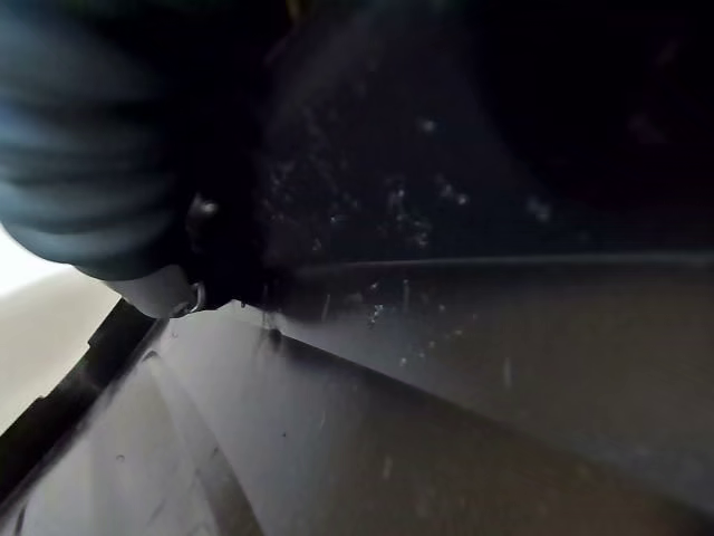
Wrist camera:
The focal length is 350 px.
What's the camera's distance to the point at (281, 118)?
6.5cm
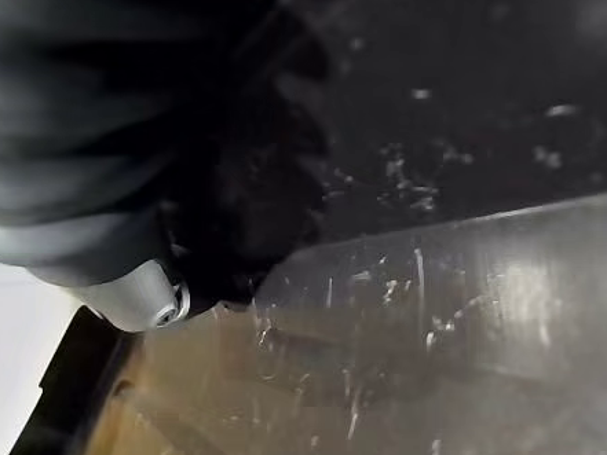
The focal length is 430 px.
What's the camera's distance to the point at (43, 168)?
6.9cm
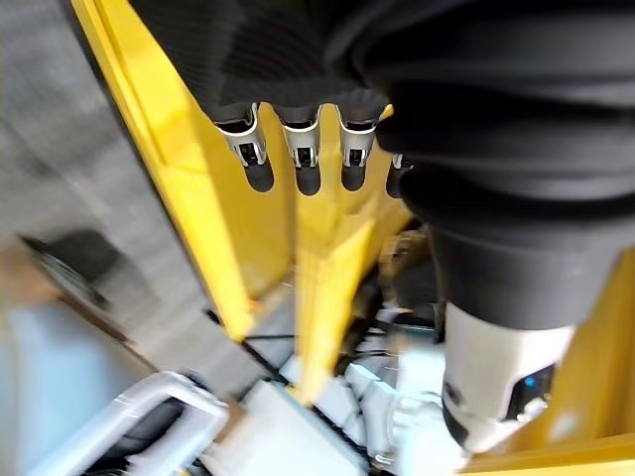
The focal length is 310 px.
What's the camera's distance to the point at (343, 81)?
6.4cm
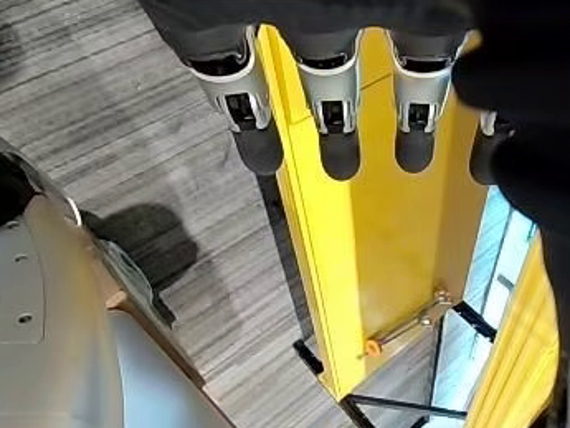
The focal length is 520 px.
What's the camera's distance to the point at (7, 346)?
24.5cm
